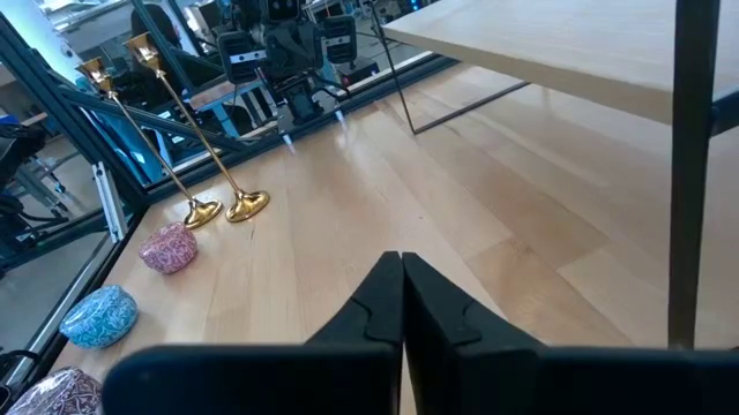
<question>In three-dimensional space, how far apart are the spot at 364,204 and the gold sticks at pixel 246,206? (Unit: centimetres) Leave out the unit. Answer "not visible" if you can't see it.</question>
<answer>18.8</answer>
